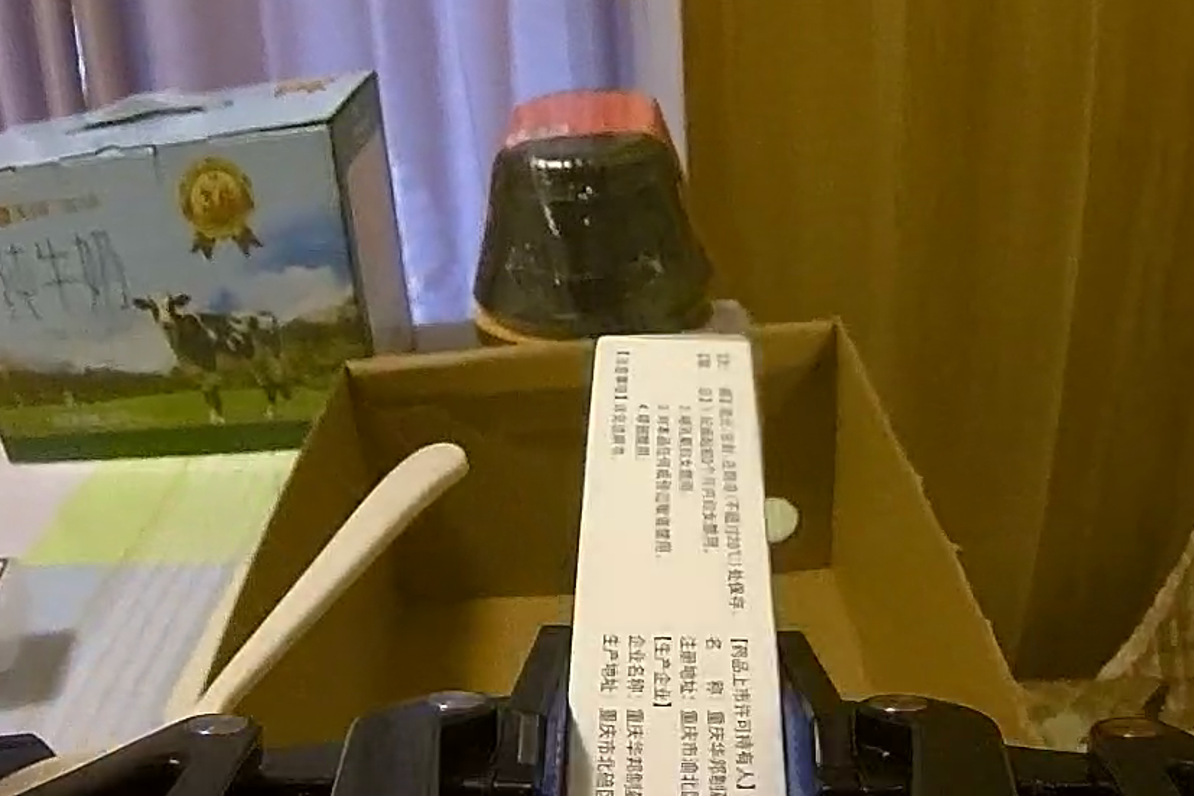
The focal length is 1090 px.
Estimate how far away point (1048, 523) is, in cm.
92.0
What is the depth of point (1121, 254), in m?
0.801
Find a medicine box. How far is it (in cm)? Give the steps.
Pixel: (682, 671)
Opposite edges: (571, 647), (777, 643)
Apparent size = sqrt((777 - 571)^2 + (647 - 643)^2) = 206 px
True size ≈ 2.4 cm
Depth = focal length * true size / apparent size = 1090 * 2.4 / 206 = 12.7 cm
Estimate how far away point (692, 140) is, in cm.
73.3
